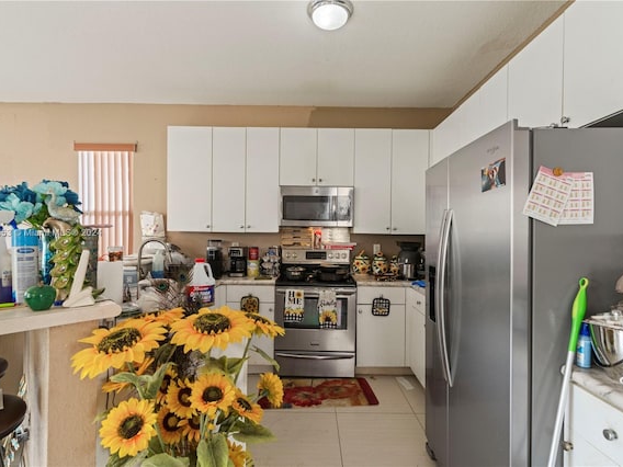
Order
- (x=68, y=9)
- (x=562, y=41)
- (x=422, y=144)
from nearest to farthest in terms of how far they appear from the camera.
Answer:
(x=562, y=41)
(x=68, y=9)
(x=422, y=144)

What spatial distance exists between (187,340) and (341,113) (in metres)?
3.29

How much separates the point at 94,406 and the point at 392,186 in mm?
2832

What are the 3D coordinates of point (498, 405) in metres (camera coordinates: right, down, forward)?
(0.68, 0.62, 1.18)

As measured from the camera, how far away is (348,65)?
8.37 feet

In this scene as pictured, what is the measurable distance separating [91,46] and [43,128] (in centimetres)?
174

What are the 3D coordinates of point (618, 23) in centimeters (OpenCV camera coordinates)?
(113, -77, 119)

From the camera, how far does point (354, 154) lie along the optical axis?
3195mm

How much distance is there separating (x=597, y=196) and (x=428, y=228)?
2.86 ft

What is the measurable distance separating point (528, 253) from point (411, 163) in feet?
7.39

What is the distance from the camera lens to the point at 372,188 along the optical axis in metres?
3.21

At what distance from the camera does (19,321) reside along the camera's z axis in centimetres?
84

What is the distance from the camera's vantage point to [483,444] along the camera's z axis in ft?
4.21

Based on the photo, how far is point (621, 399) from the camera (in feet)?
2.81

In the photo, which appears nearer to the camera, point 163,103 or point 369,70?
point 369,70

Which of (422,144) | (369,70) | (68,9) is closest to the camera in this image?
(68,9)

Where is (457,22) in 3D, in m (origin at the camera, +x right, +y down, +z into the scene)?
(0.91, -1.31, 2.02)

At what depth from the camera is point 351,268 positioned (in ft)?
11.4

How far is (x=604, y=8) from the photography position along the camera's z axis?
1.24 metres

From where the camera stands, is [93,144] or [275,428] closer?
[275,428]

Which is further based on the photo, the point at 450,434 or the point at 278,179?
the point at 278,179

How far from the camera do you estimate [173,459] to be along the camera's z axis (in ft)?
1.76

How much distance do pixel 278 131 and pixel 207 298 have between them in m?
2.16
